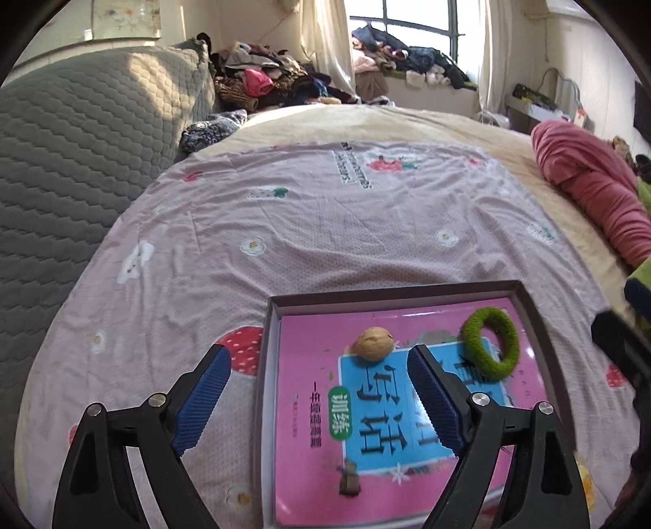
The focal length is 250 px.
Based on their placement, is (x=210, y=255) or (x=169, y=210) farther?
(x=169, y=210)

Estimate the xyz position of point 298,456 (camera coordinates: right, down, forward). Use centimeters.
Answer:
(-2.0, 14.9, 17.3)

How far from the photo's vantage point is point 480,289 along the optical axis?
0.251m

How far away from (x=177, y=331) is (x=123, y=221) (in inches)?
13.55

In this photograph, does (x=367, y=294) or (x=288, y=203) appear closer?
(x=367, y=294)

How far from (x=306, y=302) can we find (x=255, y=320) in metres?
0.062

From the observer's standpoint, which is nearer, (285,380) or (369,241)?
(285,380)

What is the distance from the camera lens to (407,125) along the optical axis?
2.634 feet

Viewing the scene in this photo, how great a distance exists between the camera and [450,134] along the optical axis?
766 mm

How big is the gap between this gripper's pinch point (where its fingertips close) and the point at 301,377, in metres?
0.109

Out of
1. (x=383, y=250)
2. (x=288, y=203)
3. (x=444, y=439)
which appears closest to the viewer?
(x=444, y=439)

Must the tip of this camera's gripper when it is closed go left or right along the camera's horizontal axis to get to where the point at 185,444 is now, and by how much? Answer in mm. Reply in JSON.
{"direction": "left", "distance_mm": 46}

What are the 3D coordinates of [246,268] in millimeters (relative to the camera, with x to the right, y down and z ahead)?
(-95, -13, 309)

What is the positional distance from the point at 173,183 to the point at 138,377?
0.470 meters

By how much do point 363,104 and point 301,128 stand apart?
4.325ft

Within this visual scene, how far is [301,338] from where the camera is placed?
0.248m

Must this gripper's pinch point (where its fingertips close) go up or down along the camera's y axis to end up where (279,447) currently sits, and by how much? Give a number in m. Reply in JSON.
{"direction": "down", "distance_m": 0.109}

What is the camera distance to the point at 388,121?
851 mm

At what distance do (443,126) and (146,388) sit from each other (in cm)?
122.7

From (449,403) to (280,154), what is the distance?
0.617 meters

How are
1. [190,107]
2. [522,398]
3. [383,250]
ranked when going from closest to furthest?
[522,398], [383,250], [190,107]

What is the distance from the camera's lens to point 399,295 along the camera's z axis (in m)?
0.256

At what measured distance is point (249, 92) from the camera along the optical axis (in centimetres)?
109.3

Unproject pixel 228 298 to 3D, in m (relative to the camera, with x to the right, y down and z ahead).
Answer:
(-0.111, 0.022, 0.284)

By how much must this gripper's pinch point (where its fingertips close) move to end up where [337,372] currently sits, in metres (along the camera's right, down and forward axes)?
(0.015, 0.053, 0.094)

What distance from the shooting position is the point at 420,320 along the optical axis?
25.2 cm

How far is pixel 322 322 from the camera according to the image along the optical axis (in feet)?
0.848
